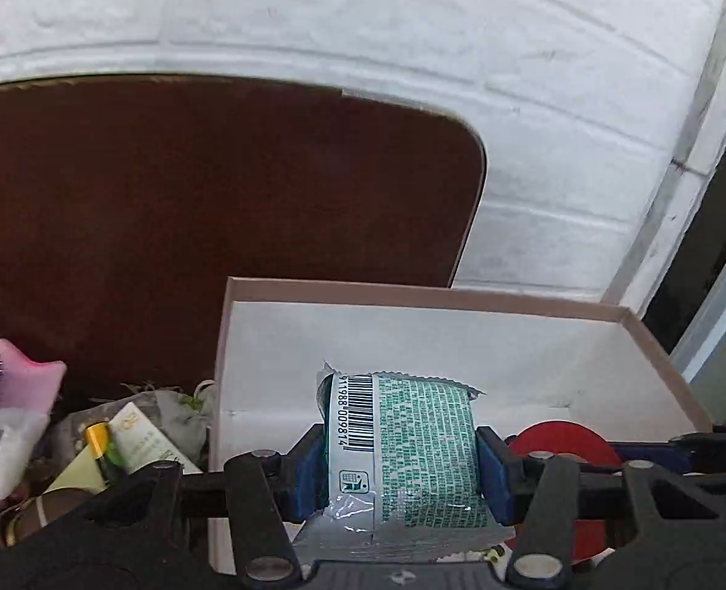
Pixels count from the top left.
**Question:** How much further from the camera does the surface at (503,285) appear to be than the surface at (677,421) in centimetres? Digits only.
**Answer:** 11.5

